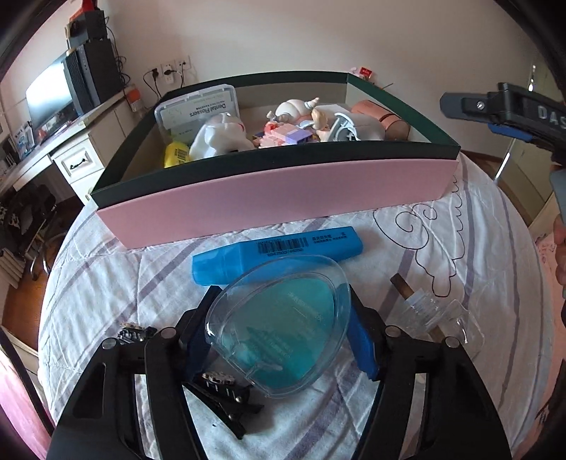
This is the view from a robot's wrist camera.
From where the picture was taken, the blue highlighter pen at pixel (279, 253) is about 4.8 in away.
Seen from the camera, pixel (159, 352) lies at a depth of 2.4 in.
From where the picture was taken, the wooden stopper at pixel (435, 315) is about 3.6 in away.
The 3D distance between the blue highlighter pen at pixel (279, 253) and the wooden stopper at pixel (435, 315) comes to 3.9 in.
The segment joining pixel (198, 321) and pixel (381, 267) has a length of 4.3 in.
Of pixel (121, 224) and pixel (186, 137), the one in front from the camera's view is pixel (121, 224).
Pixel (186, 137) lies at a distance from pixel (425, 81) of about 68.5 in.
